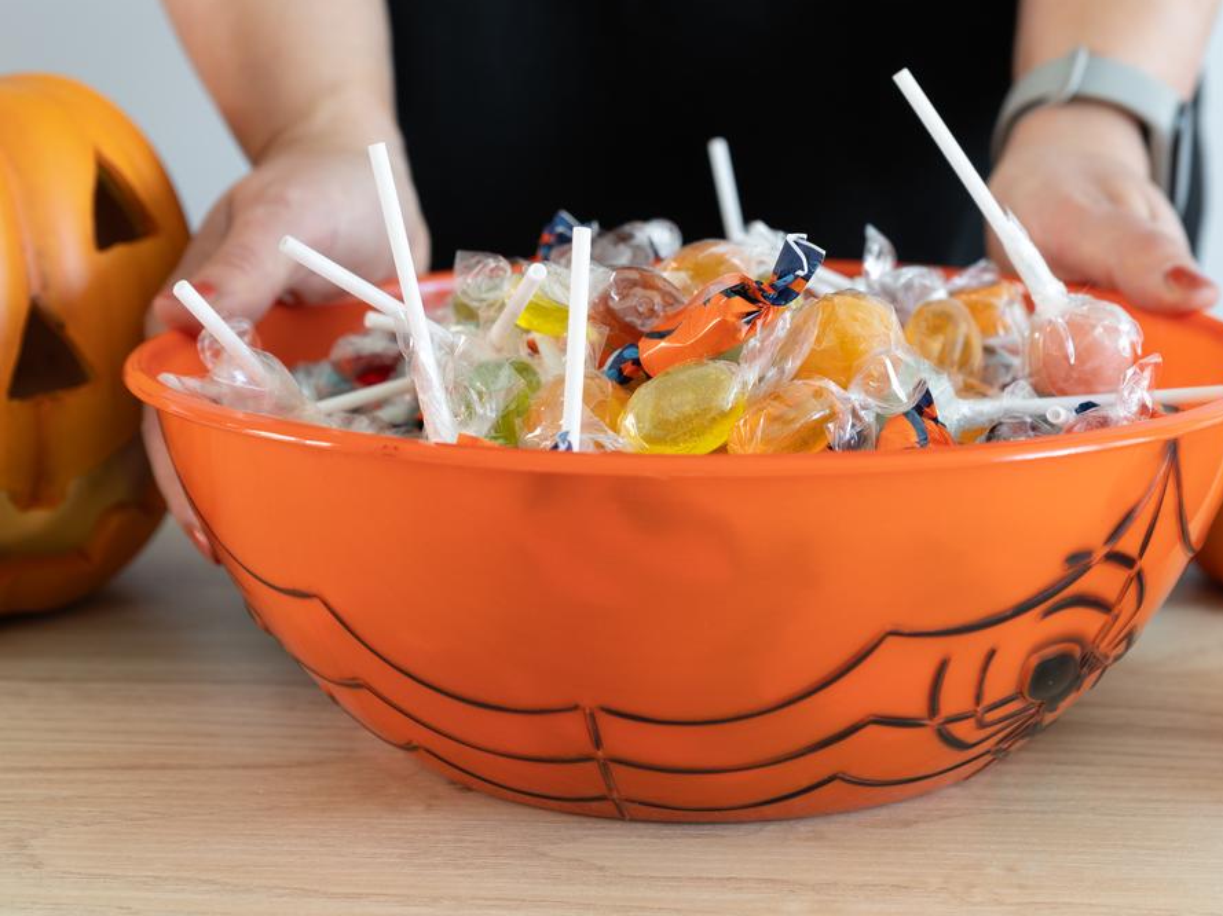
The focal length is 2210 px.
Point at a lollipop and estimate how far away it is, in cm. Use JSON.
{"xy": [1058, 315], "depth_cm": 59.3}
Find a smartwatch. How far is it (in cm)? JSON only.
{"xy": [1120, 95], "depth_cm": 79.0}
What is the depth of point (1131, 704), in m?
0.60
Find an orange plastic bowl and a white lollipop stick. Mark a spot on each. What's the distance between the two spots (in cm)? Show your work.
Orange plastic bowl: pixel (702, 590), depth ~ 47.5 cm
White lollipop stick: pixel (414, 307), depth ~ 51.7 cm
Offset in the image plane ~ 9.2 cm
Depth offset = 51.7 - 47.5 = 4.2 cm
Total distance = sqrt(offset in the image plane**2 + depth offset**2) = sqrt(9.2**2 + 4.2**2) = 10.1 cm
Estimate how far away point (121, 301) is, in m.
0.69
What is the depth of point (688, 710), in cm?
49.4
